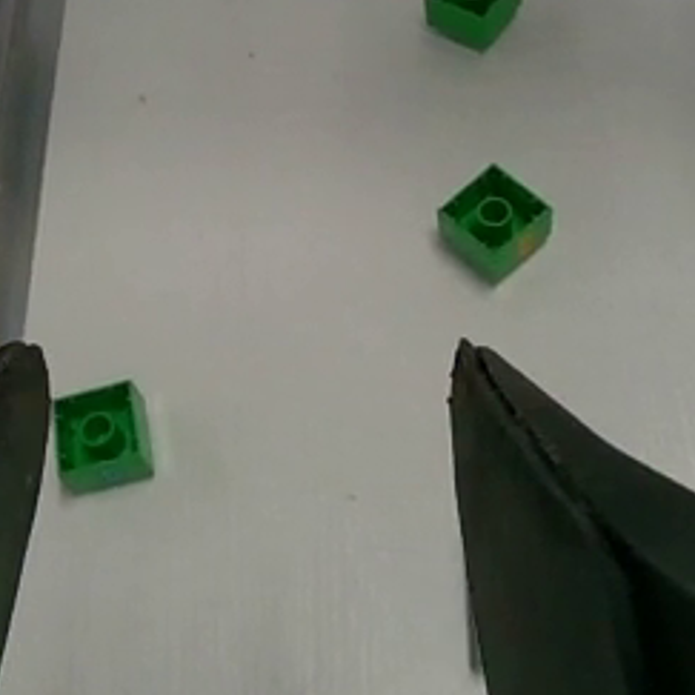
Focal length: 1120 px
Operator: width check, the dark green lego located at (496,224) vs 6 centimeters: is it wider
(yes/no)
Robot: No
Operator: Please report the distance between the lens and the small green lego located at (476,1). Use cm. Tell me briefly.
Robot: Estimated at 49.3 centimeters.
